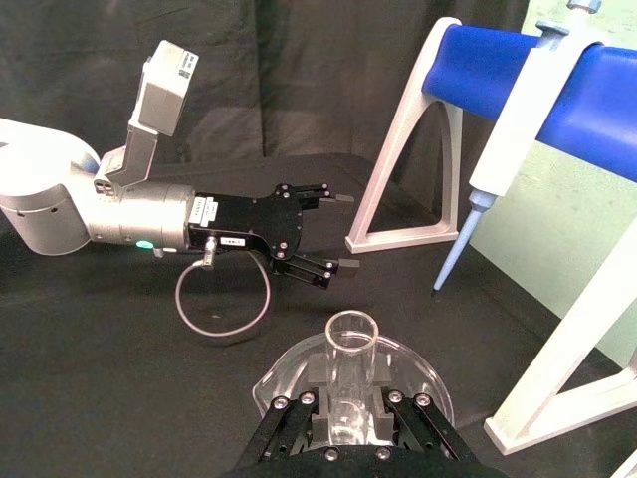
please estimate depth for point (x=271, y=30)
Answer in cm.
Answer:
about 66.7 centimeters
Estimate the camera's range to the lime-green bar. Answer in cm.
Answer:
No lime-green bar in view, so I can't say.
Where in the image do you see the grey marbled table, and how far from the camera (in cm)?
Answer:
I don't see the grey marbled table anywhere in the frame.
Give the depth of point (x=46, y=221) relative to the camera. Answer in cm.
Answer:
about 30.9 centimeters
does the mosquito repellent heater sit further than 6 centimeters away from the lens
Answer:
I'd need a view that shows the mosquito repellent heater, and this one doesn't.
